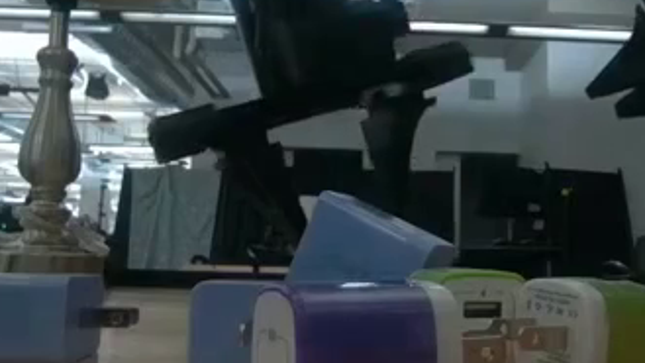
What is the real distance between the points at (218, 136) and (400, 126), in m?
0.101
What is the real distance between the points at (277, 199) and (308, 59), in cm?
8.9
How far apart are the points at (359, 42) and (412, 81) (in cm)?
9.5
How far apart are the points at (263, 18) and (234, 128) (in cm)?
5.7
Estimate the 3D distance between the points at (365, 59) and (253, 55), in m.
0.083
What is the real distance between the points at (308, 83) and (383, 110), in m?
0.090
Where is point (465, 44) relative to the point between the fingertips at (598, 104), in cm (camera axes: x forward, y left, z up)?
-19.7, 14.4, 0.6
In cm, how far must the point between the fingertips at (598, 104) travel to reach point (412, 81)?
25.1
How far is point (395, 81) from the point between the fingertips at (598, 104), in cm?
26.2
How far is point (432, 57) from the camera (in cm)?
35.2
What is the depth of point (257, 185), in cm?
36.3
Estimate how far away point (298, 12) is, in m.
0.311
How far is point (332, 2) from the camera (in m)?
0.329
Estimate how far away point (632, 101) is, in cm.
56.9
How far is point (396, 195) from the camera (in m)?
0.367
